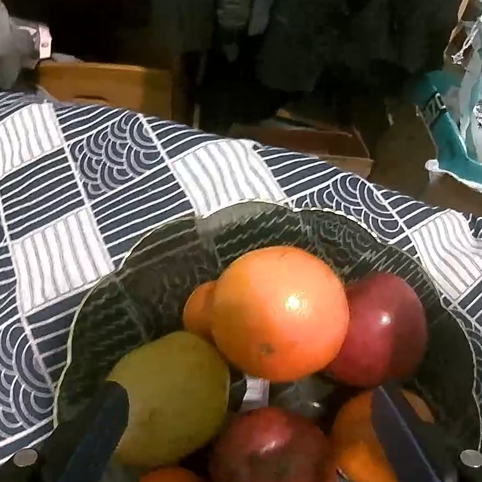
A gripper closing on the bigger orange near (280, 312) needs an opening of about 0.064 m.
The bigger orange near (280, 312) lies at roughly 0.149 m from the camera.
